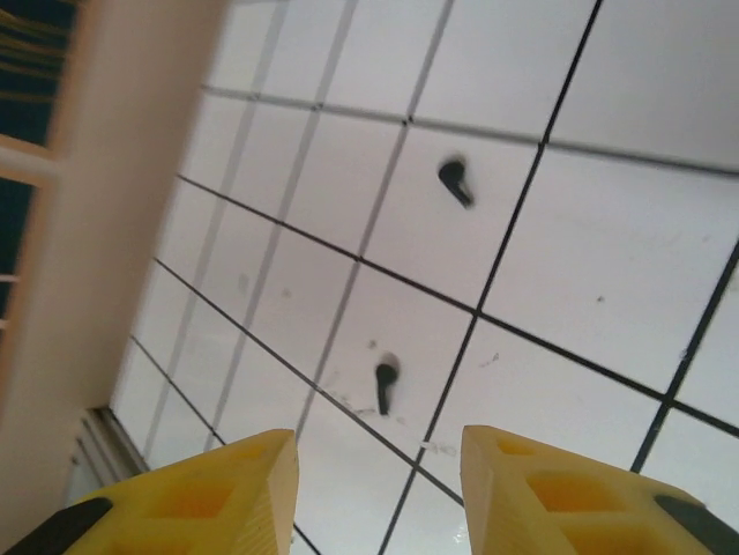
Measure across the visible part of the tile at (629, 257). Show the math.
Real size ≈ 9.5 cm
Edges: (521, 213), (712, 292)
Apparent size = √((712 - 521)² + (292 - 213)²) = 207 px
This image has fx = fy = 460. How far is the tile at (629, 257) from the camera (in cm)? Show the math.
Depth = focal length × real size / apparent size = 460 × 9.5 / 207 = 21.1 cm
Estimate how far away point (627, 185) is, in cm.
21.8
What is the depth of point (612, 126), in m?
0.225
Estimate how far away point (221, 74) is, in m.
0.484
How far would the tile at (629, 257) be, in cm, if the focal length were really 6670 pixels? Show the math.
Depth = focal length × real size / apparent size = 6670 × 9.5 / 207 = 306.1 cm
